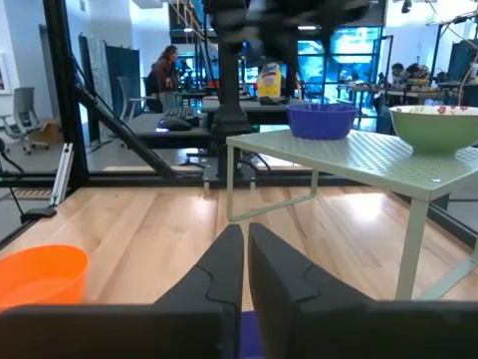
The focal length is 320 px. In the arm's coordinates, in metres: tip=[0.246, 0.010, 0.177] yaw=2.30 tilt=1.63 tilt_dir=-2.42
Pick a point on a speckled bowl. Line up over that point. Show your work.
Speckled bowl: at (446, 126)
Spot straight below the gripper: below the picture
Gap right in the picture ≈ 0.255 m
Gap up in the picture ≈ 0.271 m
Picture right, in the arm's axes = (cos(yaw), sin(yaw)) = (cos(2.30), sin(2.30)) = (-0.666, 0.746)
Picture up, in the arm's axes = (-sin(yaw), cos(yaw)) = (-0.746, -0.666)
Move = gap right × picture right + gap up × picture up = 0.255 × (-0.666, 0.746) + 0.271 × (-0.746, -0.666) = (-0.372, 0.010) m
Target = tip + move = (0.246, 0.010) + (-0.372, 0.010) = (-0.126, 0.020) m
Length of the move = √((-0.372)² + 0.010²) = 0.372 m
Lined up before the move (within 0.02 m)? 0.372 ≥ 0.02, so no
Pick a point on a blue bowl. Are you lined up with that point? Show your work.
Blue bowl: at (321, 121)
Spot straight below the gripper: below the picture
Gap right in the picture ≈ 0.156 m
Gap up in the picture ≈ 0.416 m
Picture right, in the arm's axes = (cos(yaw), sin(yaw)) = (cos(2.30), sin(2.30)) = (-0.666, 0.746)
Picture up, in the arm's axes = (-sin(yaw), cos(yaw)) = (-0.746, -0.666)
Move = gap right × picture right + gap up × picture up = 0.156 × (-0.666, 0.746) + 0.416 × (-0.746, -0.666) = (-0.414, -0.161) m
Target = tip + move = (0.246, 0.010) + (-0.414, -0.161) = (-0.168, -0.151) m
Length of the move = √((-0.414)² + (-0.161)²) = 0.444 m
Lined up (within 0.02 m)? 0.444 ≥ 0.02, so no
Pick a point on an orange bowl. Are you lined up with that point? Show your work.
Orange bowl: at (31, 276)
Spot straight below the gripper: below the picture
Gap right in the picture ≈ -0.241 m
Gap up in the picture ≈ 0.249 m
Picture right, in the arm's axes = (cos(yaw), sin(yaw)) = (cos(2.30), sin(2.30)) = (-0.666, 0.746)
Picture up, in the arm's axes = (-sin(yaw), cos(yaw)) = (-0.746, -0.666)
Move = gap right × picture right + gap up × picture up = -0.241 × (-0.666, 0.746) + 0.249 × (-0.746, -0.666) = (-0.025, -0.346) m
Target = tip + move = (0.246, 0.010) + (-0.025, -0.346) = (0.221, -0.336) m
Length of the move = √((-0.025)² + (-0.346)²) = 0.347 m
Lined up (within 0.02 m)? 0.347 ≥ 0.02, so no
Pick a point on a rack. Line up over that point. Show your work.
Rack: at (377, 159)
Spot straight below the gripper: below the picture
Gap right in the picture ≈ 0.185 m
Gap up in the picture ≈ 0.280 m
Picture right, in the arm's axes = (cos(yaw), sin(yaw)) = (cos(2.30), sin(2.30)) = (-0.666, 0.746)
Picture up, in the arm's axes = (-sin(yaw), cos(yaw)) = (-0.746, -0.666)
Move = gap right × picture right + gap up × picture up = 0.185 × (-0.666, 0.746) + 0.280 × (-0.746, -0.666) = (-0.332, -0.048) m
Target = tip + move = (0.246, 0.010) + (-0.332, -0.048) = (-0.086, -0.038) m
Length of the move = √((-0.332)² + (-0.048)²) = 0.335 m
Lined up before the move (within 0.02 m)? 0.335 ≥ 0.02, so no
